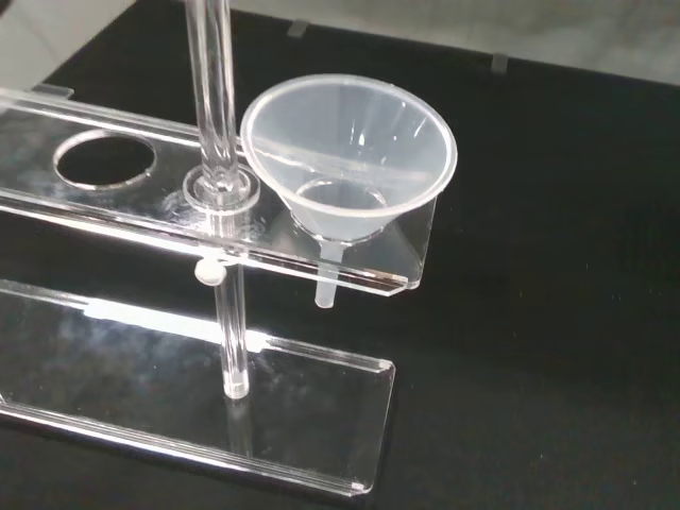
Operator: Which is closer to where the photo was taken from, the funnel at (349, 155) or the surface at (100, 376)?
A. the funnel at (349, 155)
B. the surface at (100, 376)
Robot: A. the funnel at (349, 155)
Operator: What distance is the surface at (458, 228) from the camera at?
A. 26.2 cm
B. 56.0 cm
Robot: B. 56.0 cm
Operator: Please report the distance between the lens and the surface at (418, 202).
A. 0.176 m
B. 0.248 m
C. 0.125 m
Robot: B. 0.248 m
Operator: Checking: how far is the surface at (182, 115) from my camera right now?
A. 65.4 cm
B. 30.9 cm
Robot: A. 65.4 cm
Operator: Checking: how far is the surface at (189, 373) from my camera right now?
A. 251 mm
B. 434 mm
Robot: B. 434 mm
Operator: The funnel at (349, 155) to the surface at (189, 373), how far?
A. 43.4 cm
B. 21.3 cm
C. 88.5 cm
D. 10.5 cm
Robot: B. 21.3 cm
